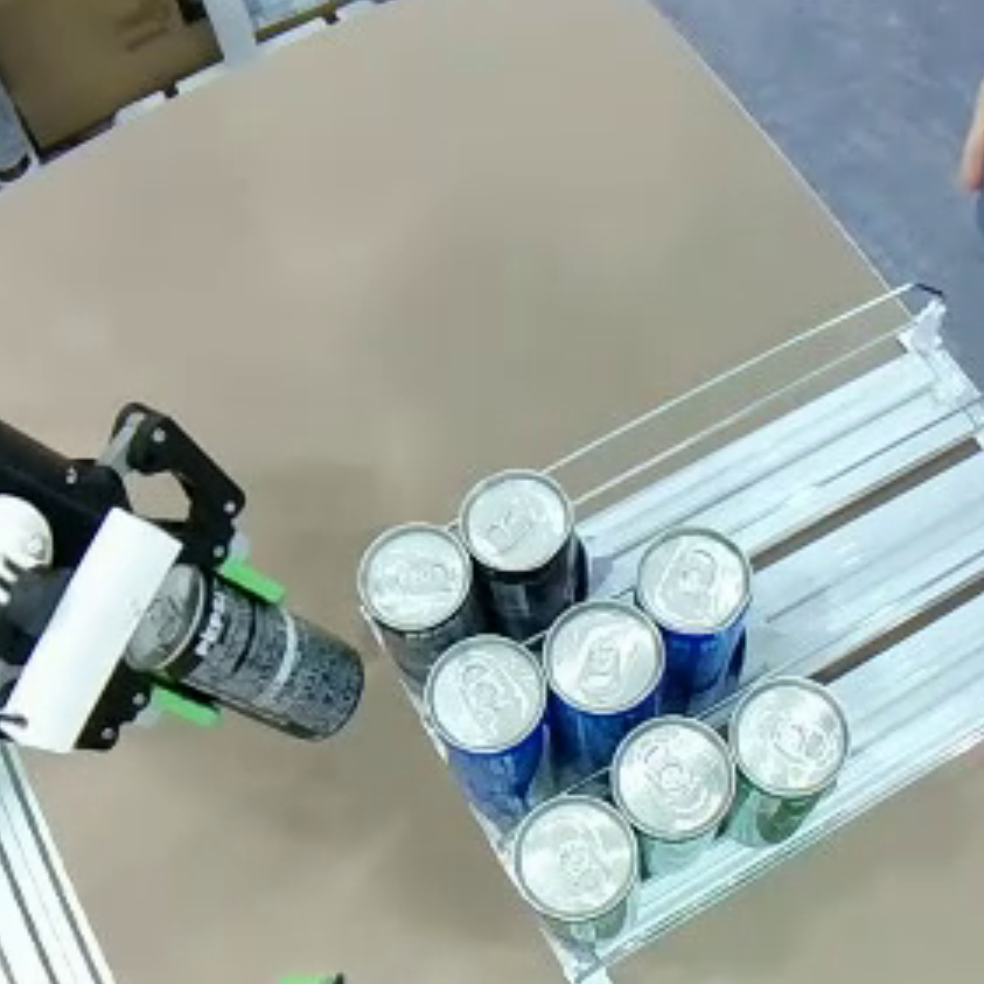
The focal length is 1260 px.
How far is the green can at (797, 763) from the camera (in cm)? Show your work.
Actual span ≈ 4.4 cm
Edge pixels: (735, 761), (840, 765)
Span in pixels = √((840 − 735)² + (765 − 761)²) = 105 px
Depth = focal length × actual span / span in pixels = 1260 × 4.4 / 105 = 52.8 cm
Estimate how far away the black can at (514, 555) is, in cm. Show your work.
Actual span ≈ 4.9 cm
Edge pixels: (476, 571), (577, 531)
Span in pixels = √((577 − 476)² + (571 − 531)²) = 109 px
Depth = focal length × actual span / span in pixels = 1260 × 4.9 / 109 = 56.6 cm
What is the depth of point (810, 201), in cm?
78.2
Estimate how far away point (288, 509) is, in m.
0.706
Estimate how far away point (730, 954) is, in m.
0.635
